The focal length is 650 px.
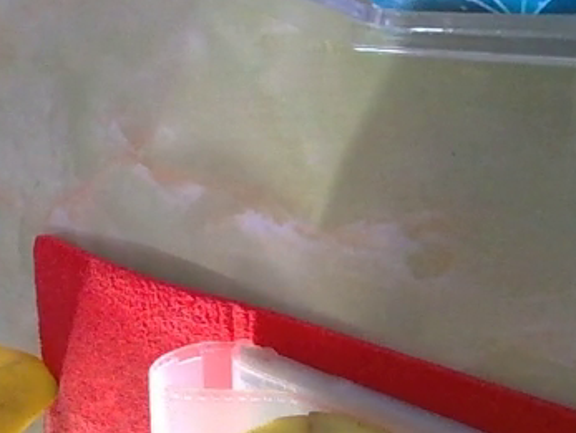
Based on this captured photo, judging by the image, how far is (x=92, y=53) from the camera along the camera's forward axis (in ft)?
0.44

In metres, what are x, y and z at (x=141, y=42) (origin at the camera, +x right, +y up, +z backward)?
(-0.028, 0.034, -0.124)

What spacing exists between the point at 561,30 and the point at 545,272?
2.9cm

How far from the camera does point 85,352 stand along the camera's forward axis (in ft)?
0.49

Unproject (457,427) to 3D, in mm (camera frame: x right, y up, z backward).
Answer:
(23, -28, -88)

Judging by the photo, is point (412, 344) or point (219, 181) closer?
point (412, 344)

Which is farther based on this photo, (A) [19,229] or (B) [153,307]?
(A) [19,229]

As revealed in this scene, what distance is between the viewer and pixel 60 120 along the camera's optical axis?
0.485ft

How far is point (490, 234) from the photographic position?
0.08 m

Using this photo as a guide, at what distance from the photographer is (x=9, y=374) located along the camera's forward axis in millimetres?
153

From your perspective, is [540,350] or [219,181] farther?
[219,181]

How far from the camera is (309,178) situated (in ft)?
0.33

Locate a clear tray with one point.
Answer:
(510, 29)

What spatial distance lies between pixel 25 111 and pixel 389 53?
0.341 feet

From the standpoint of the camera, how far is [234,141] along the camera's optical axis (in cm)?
11.1

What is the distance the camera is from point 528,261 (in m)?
0.08

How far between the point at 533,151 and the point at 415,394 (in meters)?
0.04

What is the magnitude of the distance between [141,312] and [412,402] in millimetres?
62
